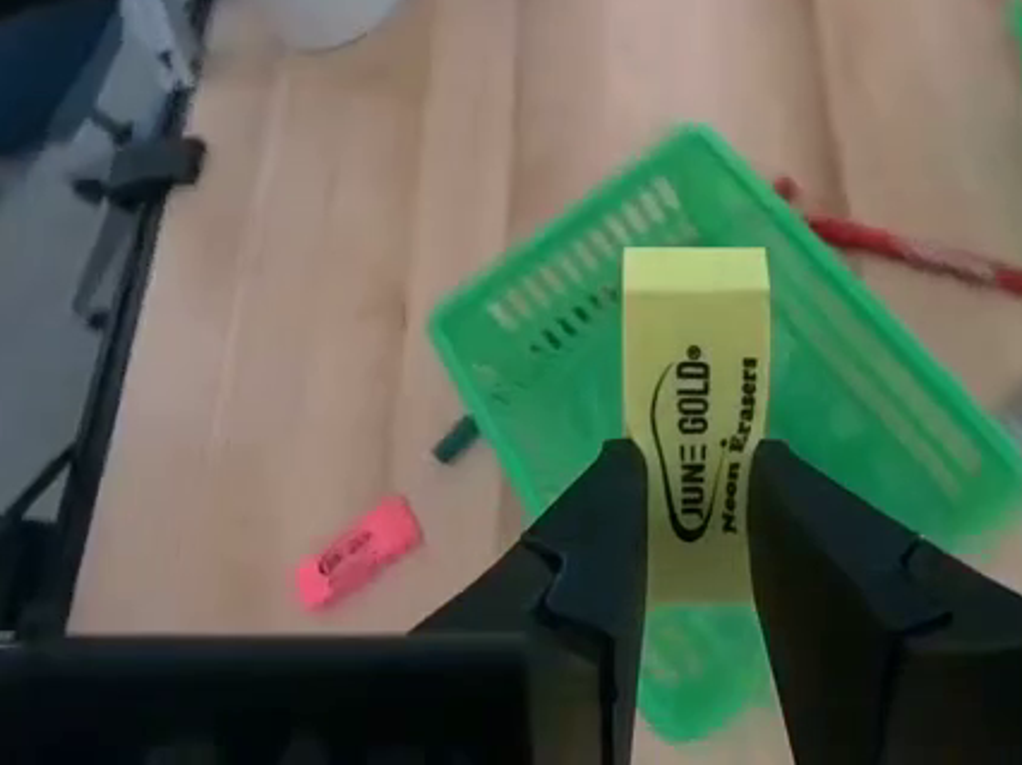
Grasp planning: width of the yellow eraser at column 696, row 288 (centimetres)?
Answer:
1.8
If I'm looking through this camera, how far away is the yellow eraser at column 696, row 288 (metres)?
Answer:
0.100
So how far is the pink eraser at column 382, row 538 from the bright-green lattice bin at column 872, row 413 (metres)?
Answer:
0.180
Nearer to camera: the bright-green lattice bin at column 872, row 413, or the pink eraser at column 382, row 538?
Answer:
bright-green lattice bin
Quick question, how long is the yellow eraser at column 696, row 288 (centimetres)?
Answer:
4.7
